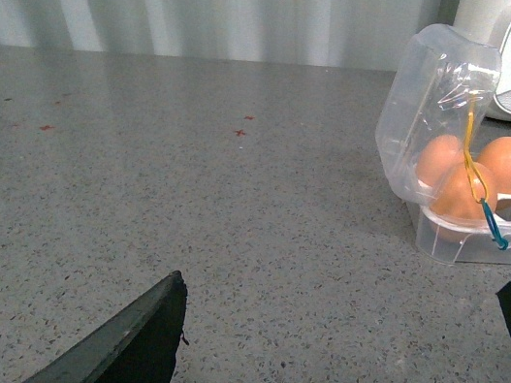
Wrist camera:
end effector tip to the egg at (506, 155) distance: 0.235 m
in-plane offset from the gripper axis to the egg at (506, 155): 0.137 m right; 0.041 m down
